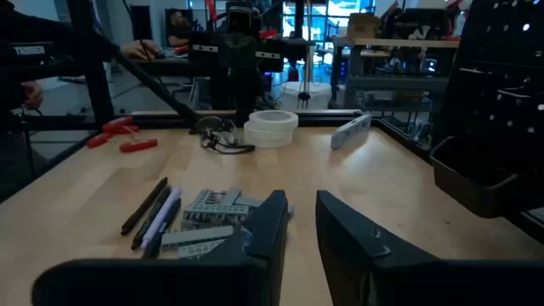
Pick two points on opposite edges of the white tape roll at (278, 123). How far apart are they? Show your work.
Real size ≈ 10.2 cm
Opposite edges: (250, 120), (297, 120)
Size in pixels = 297 − 250 = 47 px
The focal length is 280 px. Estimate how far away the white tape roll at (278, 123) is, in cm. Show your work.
Depth = focal length × real size / size in pixels = 280 × 10.2 / 47 = 60.8 cm
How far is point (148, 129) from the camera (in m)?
0.710
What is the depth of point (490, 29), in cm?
42.4
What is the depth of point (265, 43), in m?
0.540
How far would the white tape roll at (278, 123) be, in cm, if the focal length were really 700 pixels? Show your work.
Depth = focal length × real size / size in pixels = 700 × 10.2 / 47 = 151.9 cm
